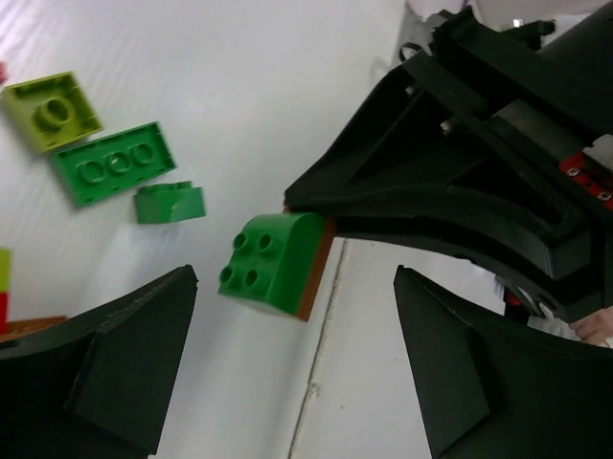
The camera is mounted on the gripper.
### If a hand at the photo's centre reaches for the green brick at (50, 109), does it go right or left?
Left

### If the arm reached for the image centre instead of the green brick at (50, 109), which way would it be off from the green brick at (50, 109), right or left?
Right

